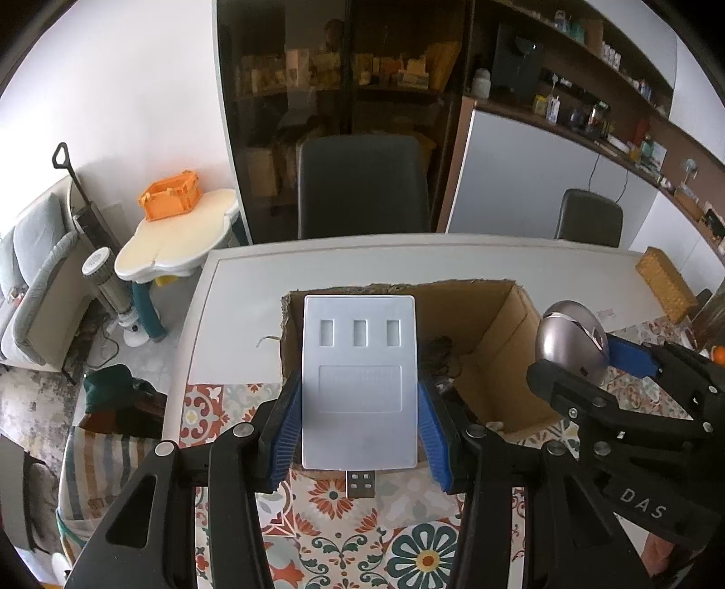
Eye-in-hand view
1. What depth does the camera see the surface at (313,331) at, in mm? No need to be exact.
113 millimetres
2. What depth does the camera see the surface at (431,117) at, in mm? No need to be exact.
909 millimetres
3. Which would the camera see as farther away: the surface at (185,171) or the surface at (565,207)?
The surface at (185,171)
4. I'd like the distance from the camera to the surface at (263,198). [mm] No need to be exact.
1066 millimetres
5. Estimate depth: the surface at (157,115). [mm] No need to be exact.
825 millimetres
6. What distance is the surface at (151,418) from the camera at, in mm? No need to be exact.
305 millimetres
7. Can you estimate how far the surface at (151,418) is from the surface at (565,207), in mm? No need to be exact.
987 millimetres
